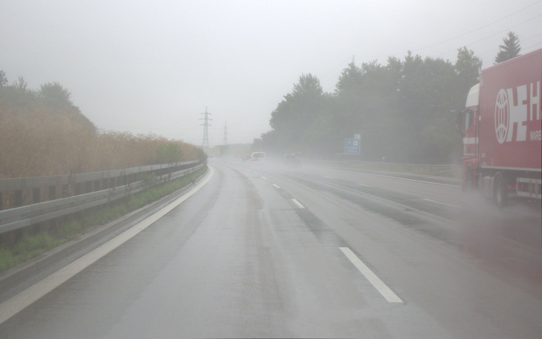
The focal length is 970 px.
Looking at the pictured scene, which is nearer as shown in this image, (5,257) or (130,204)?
(5,257)

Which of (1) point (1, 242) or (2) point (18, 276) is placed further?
(1) point (1, 242)

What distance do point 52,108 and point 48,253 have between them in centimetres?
670

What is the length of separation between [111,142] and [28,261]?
15471 mm

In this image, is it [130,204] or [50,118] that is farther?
[130,204]

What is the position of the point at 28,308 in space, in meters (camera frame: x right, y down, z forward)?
(-2.40, 1.41, 9.64)

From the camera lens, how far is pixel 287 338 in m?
7.96

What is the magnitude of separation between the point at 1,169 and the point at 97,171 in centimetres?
1071

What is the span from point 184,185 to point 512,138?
54.6ft

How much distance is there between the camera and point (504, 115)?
1061 inches

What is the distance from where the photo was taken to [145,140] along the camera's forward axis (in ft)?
120

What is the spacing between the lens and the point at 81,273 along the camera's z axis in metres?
12.5

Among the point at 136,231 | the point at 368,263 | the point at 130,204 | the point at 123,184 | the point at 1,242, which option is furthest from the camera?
the point at 130,204

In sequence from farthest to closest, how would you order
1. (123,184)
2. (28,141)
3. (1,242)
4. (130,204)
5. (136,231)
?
(130,204), (123,184), (136,231), (28,141), (1,242)

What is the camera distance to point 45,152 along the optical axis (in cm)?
1834

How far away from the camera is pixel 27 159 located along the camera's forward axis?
16.4 metres

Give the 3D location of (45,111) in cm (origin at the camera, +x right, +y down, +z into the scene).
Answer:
(-447, -107, 1931)

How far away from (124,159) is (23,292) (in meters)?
17.3

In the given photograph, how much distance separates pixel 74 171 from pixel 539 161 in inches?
446

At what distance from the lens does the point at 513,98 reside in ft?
85.8

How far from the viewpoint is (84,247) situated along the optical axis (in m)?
15.2

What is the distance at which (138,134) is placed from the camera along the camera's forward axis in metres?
36.7

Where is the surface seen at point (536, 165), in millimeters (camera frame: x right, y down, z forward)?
(6629, -14, 23962)
